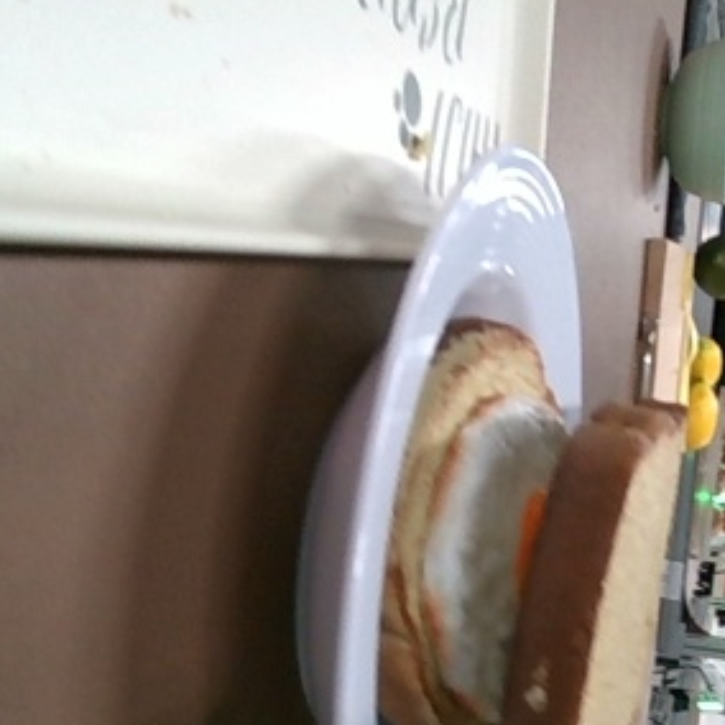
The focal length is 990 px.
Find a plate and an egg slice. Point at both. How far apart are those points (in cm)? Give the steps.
Plate: at (496, 256), depth ~ 25.4 cm
Egg slice: at (509, 448), depth ~ 26.5 cm
Offset across the image ~ 4.8 cm
Depth offset = 26.5 - 25.4 = 1.1 cm
Total distance = sqrt(offset across the image**2 + depth offset**2) = sqrt(4.8**2 + 1.1**2) = 4.9 cm
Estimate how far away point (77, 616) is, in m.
0.149
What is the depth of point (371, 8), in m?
0.223
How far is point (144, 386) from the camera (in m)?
0.159
